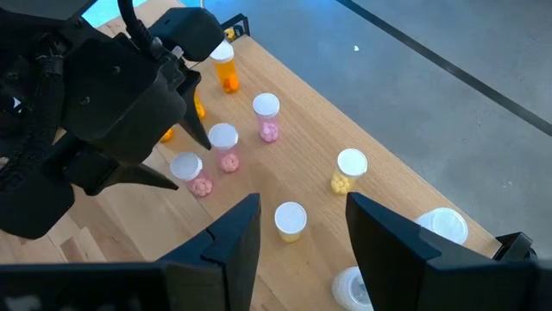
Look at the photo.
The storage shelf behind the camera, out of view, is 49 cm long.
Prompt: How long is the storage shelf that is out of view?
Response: The storage shelf is 49 cm long.

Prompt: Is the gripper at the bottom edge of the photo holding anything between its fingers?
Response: No, nothing

Prompt: If I drew a straight line from the yellow white-capped bottle at (290, 219) to point (270, 58), how long would it be?
Response: 9.7in

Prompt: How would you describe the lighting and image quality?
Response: Evenly lit and fairly clear, but low resolution

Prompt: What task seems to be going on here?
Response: A robot seems to be sorting or grouping small white-capped bottles by colour on a wooden table.

Prompt: If you stretched a string from point (163, 150) straight to point (174, 76), how long would it be?
Response: 6.8in

